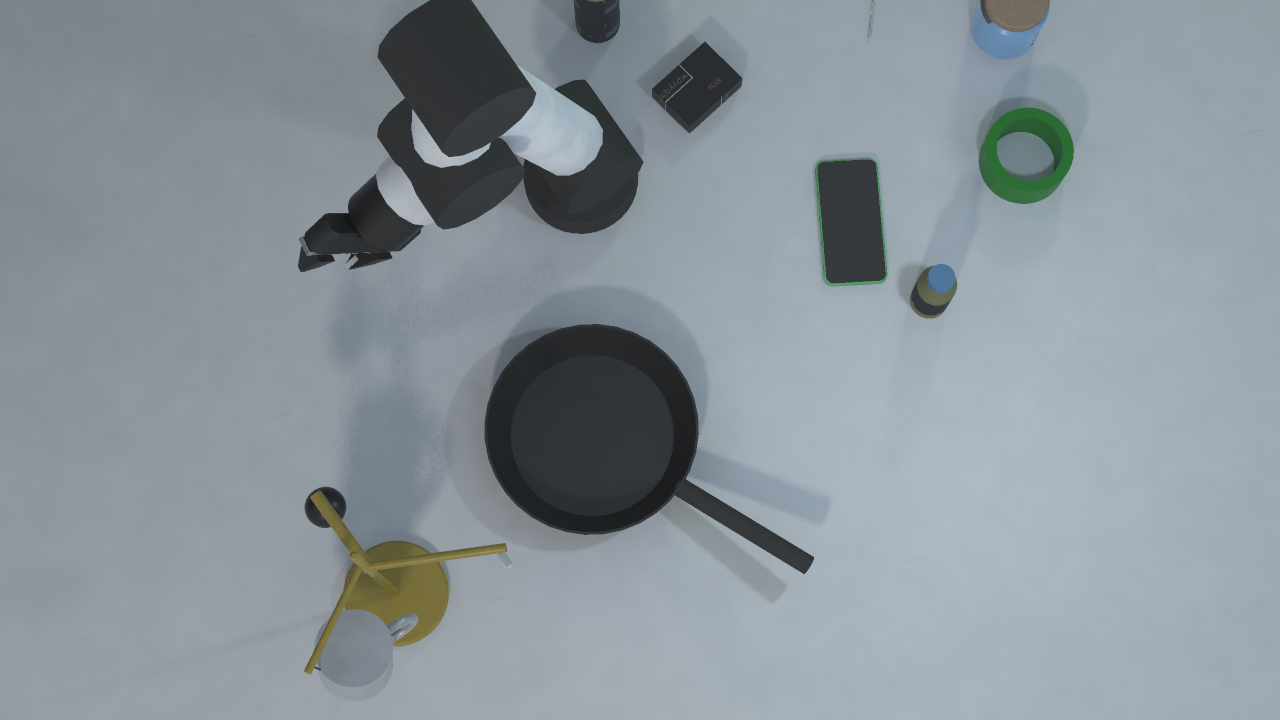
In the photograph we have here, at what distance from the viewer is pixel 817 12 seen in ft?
7.857

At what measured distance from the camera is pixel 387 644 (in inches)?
78.42

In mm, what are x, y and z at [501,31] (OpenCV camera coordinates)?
(-165, -392, 2390)

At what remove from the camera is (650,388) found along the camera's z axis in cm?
229.0

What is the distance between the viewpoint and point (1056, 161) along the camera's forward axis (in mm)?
2339

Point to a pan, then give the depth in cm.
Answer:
[603, 437], 227.7 cm

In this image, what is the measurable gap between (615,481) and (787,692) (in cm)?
30.3

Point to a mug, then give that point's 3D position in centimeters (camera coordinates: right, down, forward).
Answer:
[360, 653], at (-27.7, 29.1, 198.6)

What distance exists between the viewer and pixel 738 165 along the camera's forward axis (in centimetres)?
235.3

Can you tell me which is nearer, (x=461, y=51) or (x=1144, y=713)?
(x=461, y=51)

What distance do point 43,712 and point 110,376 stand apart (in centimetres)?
38.4

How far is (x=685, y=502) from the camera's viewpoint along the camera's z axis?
2265 millimetres

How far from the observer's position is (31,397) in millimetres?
2293

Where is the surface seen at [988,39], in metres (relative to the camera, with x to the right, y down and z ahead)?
(0.407, -0.375, 2.341)

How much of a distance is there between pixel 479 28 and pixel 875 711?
0.896 m

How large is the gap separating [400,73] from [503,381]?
1.752 feet

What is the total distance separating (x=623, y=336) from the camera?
89.29 inches

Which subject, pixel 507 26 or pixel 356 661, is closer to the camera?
pixel 356 661
